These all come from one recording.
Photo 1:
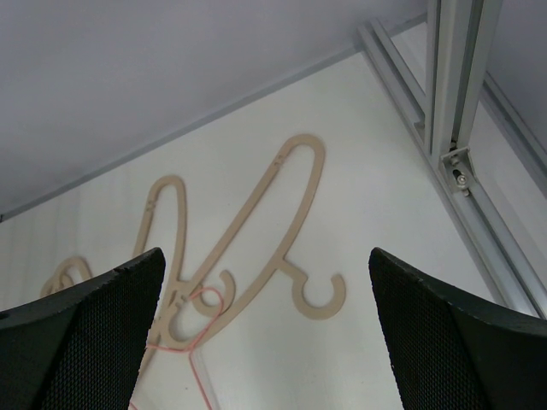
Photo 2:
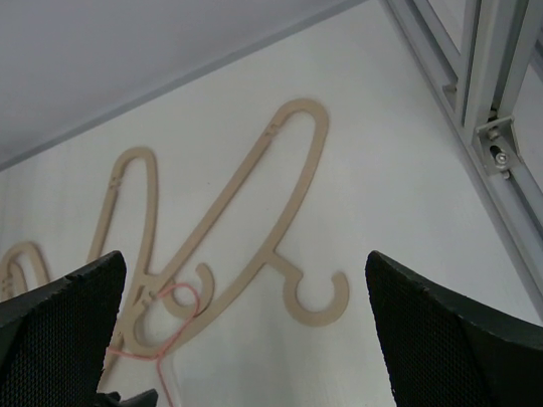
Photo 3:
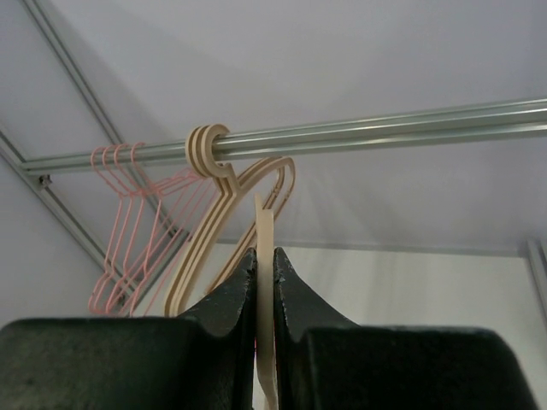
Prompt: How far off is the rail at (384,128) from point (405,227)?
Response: Roughly 54.0 cm.

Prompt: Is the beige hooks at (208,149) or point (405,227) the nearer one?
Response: That's the beige hooks at (208,149).

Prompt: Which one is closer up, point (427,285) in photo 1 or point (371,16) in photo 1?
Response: Point (427,285) in photo 1, it seems.

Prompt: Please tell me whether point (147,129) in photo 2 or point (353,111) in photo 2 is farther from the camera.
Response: That would be point (147,129) in photo 2.

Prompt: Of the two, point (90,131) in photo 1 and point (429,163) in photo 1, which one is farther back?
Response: Probably point (90,131) in photo 1.

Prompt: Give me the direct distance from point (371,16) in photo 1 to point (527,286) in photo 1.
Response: My estimate is 50.4 cm.

